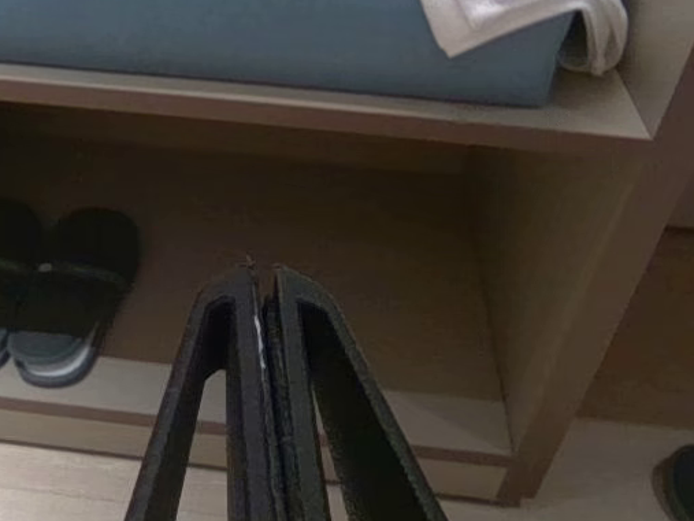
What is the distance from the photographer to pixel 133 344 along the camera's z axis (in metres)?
0.94

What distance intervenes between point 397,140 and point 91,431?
587 mm

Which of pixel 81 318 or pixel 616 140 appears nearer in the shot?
pixel 616 140

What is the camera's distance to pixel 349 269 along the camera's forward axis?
1.09 m

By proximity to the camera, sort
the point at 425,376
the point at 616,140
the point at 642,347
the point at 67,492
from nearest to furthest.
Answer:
the point at 616,140 < the point at 67,492 < the point at 425,376 < the point at 642,347

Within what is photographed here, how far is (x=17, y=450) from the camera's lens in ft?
2.93

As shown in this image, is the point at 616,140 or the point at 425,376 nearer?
the point at 616,140

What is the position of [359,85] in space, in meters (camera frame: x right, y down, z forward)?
(0.006, -0.129, 0.689)

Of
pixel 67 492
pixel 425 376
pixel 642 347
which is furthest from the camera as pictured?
pixel 642 347

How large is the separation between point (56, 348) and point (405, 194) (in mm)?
535

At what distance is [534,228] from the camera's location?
0.94m

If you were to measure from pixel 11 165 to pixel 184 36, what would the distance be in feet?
1.95

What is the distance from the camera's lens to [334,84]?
2.258ft

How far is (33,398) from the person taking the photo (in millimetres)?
861

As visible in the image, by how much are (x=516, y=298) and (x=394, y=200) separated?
0.29 m

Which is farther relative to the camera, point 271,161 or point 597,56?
point 271,161

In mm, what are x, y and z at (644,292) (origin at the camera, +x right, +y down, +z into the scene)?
(377, 45, 1244)

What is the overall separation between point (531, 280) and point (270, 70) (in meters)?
0.38

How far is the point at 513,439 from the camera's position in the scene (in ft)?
2.97

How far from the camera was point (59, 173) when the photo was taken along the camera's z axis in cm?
115.7

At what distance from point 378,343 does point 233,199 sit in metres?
0.30

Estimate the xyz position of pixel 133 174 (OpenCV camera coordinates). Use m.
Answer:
(-0.285, -0.115, 1.174)

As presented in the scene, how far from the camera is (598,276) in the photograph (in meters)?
0.77
